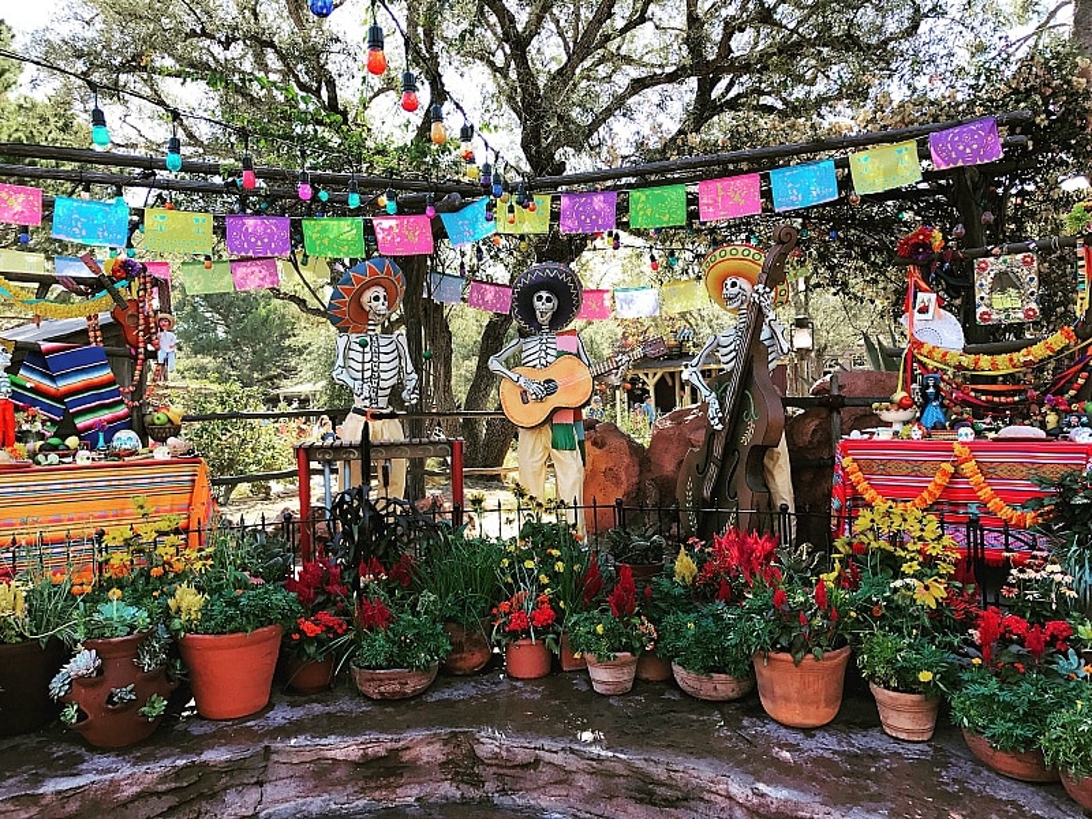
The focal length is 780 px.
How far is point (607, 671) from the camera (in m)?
3.561
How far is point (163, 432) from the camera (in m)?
5.926
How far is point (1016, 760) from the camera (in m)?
2.648
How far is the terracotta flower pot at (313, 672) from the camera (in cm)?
368.0
